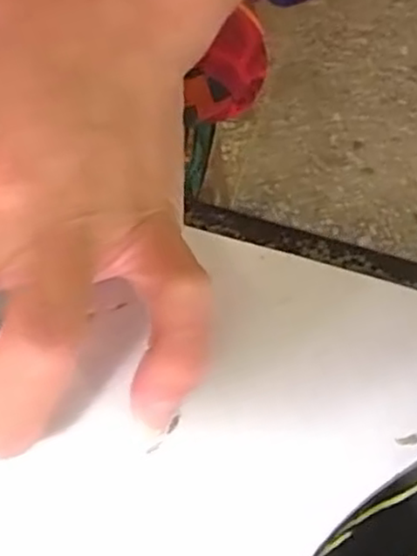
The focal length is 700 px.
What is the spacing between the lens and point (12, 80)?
16.8 centimetres

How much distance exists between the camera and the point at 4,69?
0.169 meters

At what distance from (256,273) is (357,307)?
0.093ft

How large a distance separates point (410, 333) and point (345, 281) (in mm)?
22

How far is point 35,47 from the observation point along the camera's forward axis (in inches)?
6.77

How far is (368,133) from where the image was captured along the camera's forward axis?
3.467 ft

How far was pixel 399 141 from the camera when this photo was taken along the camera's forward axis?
3.428 ft

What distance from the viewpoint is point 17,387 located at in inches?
5.71

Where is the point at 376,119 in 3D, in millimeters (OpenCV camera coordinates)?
(261, -244, 1067)

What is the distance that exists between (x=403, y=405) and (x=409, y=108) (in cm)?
98.9

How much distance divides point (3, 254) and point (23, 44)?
0.171 ft

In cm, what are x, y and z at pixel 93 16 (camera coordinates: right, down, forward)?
(-2.8, -6.5, 18.0)

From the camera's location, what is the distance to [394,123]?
1.060 m

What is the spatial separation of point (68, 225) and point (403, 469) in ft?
0.320

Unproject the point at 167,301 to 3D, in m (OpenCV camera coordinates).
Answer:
(-0.009, 0.006, 0.159)

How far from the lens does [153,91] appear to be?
0.604 feet

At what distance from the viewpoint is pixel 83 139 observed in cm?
17.1
